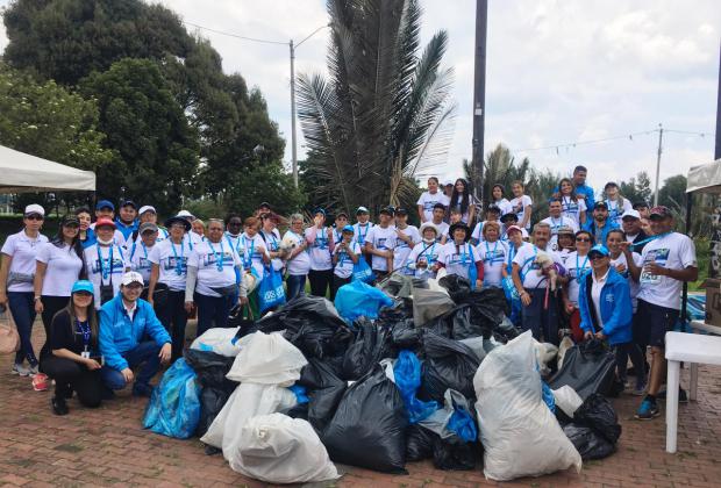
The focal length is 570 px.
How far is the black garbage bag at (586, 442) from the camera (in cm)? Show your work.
Edge pixels: (563, 426), (609, 456)
Physical span: about 39.1 cm
Span in the image = sqrt((609 - 563)^2 + (456 - 426)^2) = 55 px
Depth = focal length * physical span / span in the image = 570 * 39.1 / 55 = 405.2 cm
